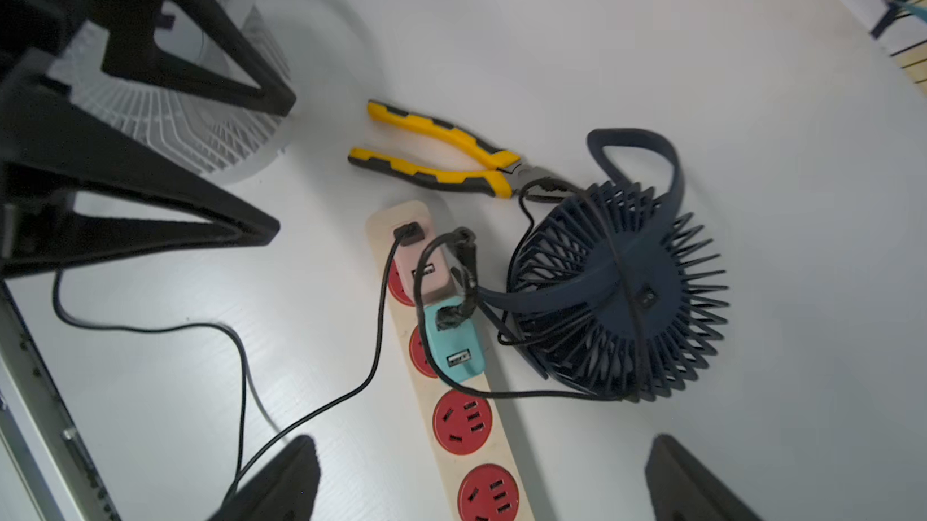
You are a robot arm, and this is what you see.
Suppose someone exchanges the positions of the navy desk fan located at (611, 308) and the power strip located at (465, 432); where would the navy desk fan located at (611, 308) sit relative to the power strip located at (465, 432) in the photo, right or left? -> Left.
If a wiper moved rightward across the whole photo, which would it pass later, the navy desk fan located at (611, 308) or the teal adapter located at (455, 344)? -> The navy desk fan.
